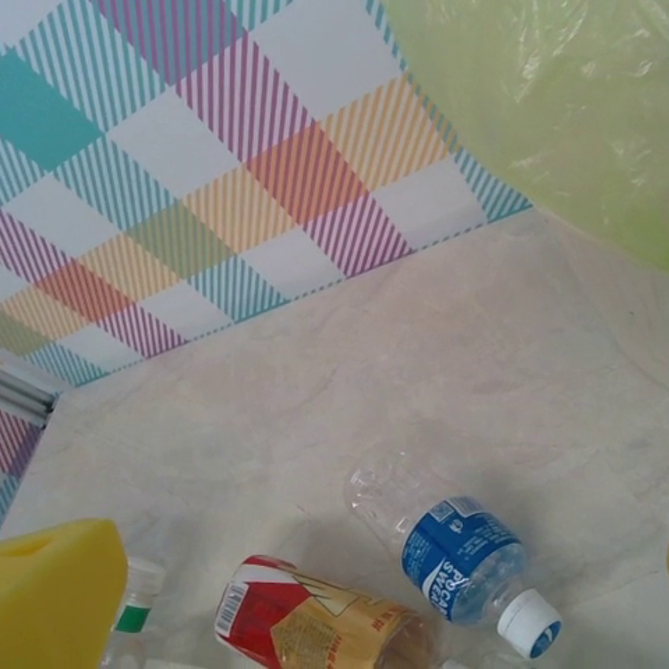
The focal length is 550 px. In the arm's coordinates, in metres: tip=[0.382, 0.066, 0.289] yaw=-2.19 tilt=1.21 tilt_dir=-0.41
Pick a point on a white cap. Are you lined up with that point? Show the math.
White cap: at (526, 622)
Going straight down, the gripper lands: below the image
Gap right in the image ~ -0.051 m
Gap up in the image ~ 0.036 m
Image right, in the arm's axes = (cos(yaw), sin(yaw)) = (cos(-2.19), sin(-2.19)) = (-0.580, -0.814)
Image up, in the arm's axes = (-sin(yaw), cos(yaw)) = (0.814, -0.580)
Move = gap right * image right + gap up * image up = -0.051 * (-0.580, -0.814) + 0.036 * (0.814, -0.580) = (0.059, 0.021) m
Goal = tip + move = (0.382, 0.066) + (0.059, 0.021) = (0.441, 0.087) m
Length of the move = sqrt(0.059**2 + 0.021**2) = 0.063 m
Lined up (within 0.02 m)? 0.063 >= 0.02, so no
